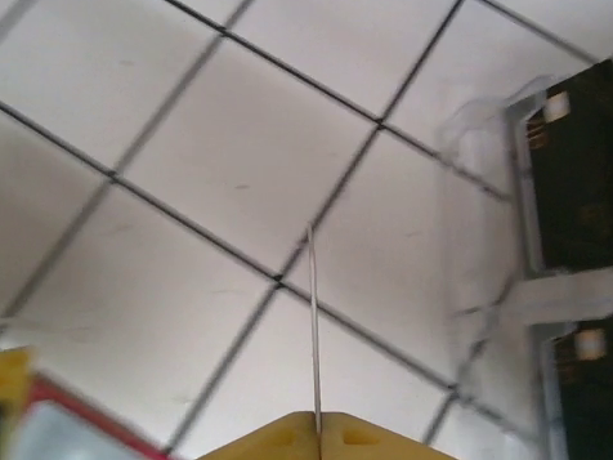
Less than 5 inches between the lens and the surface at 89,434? nope
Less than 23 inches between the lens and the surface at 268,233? yep
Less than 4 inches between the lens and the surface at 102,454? nope
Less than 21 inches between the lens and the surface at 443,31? yep
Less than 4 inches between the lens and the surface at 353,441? yep
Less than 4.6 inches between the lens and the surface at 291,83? nope
